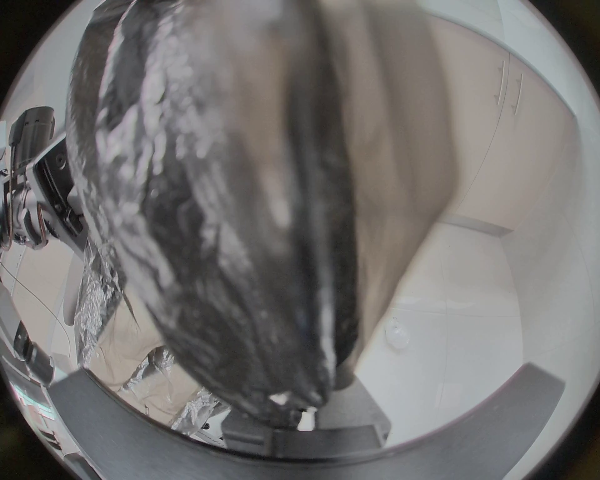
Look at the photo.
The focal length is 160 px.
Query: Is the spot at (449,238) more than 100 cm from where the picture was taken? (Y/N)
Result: N
